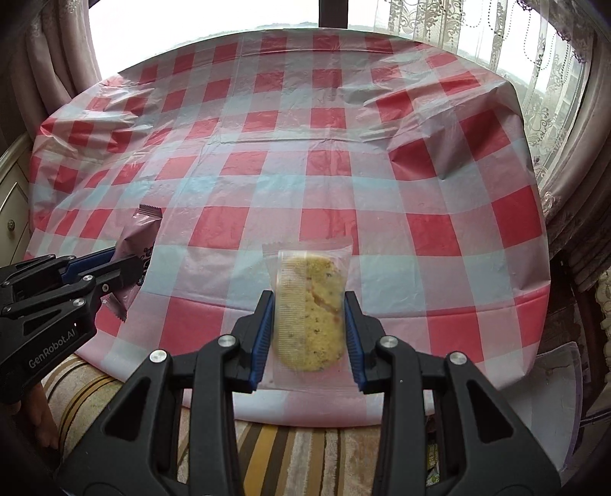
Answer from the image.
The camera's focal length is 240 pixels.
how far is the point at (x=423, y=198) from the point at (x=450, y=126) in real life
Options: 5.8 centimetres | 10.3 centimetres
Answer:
10.3 centimetres
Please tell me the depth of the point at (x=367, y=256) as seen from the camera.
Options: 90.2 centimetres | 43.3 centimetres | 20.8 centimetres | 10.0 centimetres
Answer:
20.8 centimetres
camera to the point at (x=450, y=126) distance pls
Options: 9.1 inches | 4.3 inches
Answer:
9.1 inches
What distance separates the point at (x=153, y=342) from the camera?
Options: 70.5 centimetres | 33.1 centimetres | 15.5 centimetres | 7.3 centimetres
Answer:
15.5 centimetres
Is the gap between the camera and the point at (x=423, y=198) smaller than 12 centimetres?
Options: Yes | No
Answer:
No
